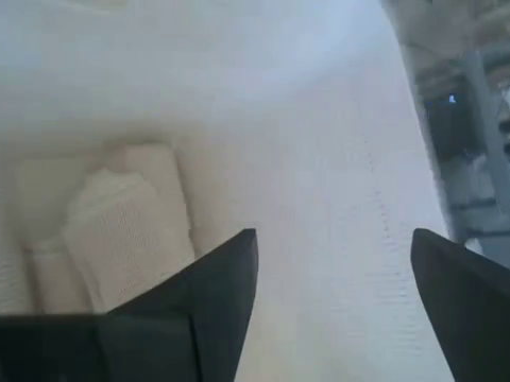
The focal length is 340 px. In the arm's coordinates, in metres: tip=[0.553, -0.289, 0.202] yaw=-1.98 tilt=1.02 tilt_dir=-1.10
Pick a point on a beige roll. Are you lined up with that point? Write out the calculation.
Beige roll: pixel (116, 236)
Going straight down, the gripper lands at: (125, 280)
Error right in the picture ≈ -0.011 m
Error up in the picture ≈ 0.027 m
Picture right, in the arm's axes = (cos(yaw), sin(yaw)) = (cos(-1.98), sin(-1.98)) = (-0.398, -0.917)
Picture up, in the arm's axes = (-sin(yaw), cos(yaw)) = (0.917, -0.398)
Move = error right * picture right + error up * picture up = -0.011 * (-0.398, -0.917) + 0.027 * (0.917, -0.398) = (0.029, -0.001) m
New position = tip + move = (0.553, -0.289) + (0.029, -0.001) = (0.582, -0.290) m
Distance to move = sqrt(0.029^2 + (-0.001)^2) = 0.029 m
Lined up (within 0.02 m)? 0.029 >= 0.02, so no
